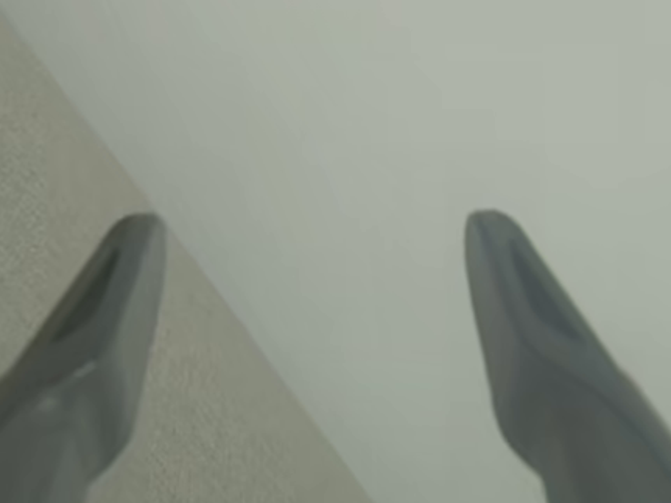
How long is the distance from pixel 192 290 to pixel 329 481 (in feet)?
0.514

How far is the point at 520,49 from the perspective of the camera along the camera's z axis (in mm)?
600

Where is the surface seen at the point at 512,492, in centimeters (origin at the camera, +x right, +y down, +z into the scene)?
(18.4, 25.0, 81.4)

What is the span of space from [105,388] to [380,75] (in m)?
0.556

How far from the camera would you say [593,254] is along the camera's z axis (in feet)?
2.251

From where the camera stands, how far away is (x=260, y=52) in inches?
23.58

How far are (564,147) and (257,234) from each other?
0.904 feet

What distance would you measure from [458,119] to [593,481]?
57.8 cm

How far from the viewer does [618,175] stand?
65.1 cm

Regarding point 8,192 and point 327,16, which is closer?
point 8,192

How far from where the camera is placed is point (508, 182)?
0.653m

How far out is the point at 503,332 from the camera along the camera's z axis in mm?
88

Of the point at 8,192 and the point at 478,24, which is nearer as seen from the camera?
the point at 8,192

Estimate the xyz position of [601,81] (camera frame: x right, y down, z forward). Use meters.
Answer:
(0.218, -0.140, 0.613)

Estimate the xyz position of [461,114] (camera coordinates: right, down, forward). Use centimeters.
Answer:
(10.4, -11.5, 62.5)

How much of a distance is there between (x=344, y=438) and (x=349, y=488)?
24.3 cm

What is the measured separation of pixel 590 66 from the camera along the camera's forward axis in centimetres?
60.6

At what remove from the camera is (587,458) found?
0.071 metres

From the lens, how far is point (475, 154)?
641 mm

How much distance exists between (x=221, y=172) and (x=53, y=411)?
1.912 ft
